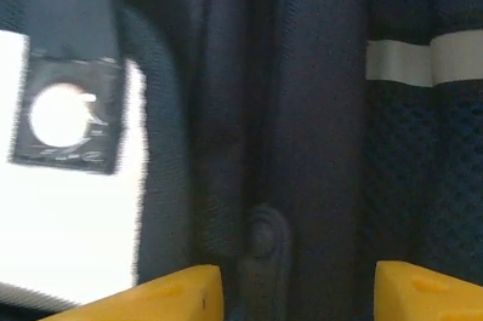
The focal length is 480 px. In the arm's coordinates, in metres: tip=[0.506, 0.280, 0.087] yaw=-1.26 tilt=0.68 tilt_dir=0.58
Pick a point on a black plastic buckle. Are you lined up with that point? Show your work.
Black plastic buckle: pixel (75, 58)
Where the gripper would land, going straight down: (301, 285)
Offset right in the picture ~ -0.045 m
Offset up in the picture ~ 0.047 m
Picture right, in the arm's axes = (cos(yaw), sin(yaw)) = (cos(-1.26), sin(-1.26)) = (0.306, -0.952)
Picture up, in the arm's axes = (-sin(yaw), cos(yaw)) = (0.952, 0.306)
Move = offset right * picture right + offset up * picture up = -0.045 * (0.306, -0.952) + 0.047 * (0.952, 0.306) = (0.031, 0.057) m
Goal = tip + move = (0.506, 0.280) + (0.031, 0.057) = (0.537, 0.337) m
Distance to move = sqrt(0.031**2 + 0.057**2) = 0.065 m
Lined up (within 0.02 m)? 0.065 >= 0.02, so no
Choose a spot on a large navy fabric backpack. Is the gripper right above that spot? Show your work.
Large navy fabric backpack: pixel (289, 39)
Where the gripper would land, going straight down: (301, 285)
Offset right in the picture ~ -0.001 m
Offset up in the picture ~ 0.051 m
Picture right, in the arm's axes = (cos(yaw), sin(yaw)) = (cos(-1.26), sin(-1.26)) = (0.306, -0.952)
Picture up, in the arm's axes = (-sin(yaw), cos(yaw)) = (0.952, 0.306)
Move = offset right * picture right + offset up * picture up = -0.001 * (0.306, -0.952) + 0.051 * (0.952, 0.306) = (0.048, 0.017) m
Goal = tip + move = (0.506, 0.280) + (0.048, 0.017) = (0.554, 0.297) m
Distance to move = sqrt(0.048**2 + 0.017**2) = 0.051 m
Lined up (within 0.02 m)? 0.051 >= 0.02, so no
